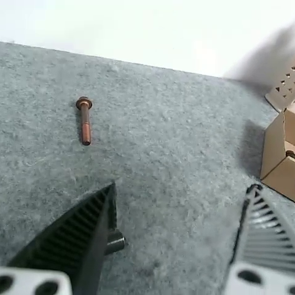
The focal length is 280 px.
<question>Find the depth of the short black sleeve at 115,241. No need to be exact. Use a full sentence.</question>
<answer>From where the picture was taken, the short black sleeve at 115,241 is about 23 centimetres away.</answer>
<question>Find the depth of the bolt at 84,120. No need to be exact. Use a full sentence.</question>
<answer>From where the picture was taken, the bolt at 84,120 is about 33 centimetres away.</answer>
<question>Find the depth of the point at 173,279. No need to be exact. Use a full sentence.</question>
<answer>From where the picture was taken, the point at 173,279 is about 24 centimetres away.</answer>
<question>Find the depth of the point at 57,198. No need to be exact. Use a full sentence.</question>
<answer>From where the picture was taken, the point at 57,198 is about 25 centimetres away.</answer>
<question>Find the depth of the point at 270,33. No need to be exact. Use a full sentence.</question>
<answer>From where the picture was taken, the point at 270,33 is about 55 centimetres away.</answer>
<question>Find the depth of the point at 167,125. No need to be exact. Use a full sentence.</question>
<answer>From where the picture was taken, the point at 167,125 is about 40 centimetres away.</answer>
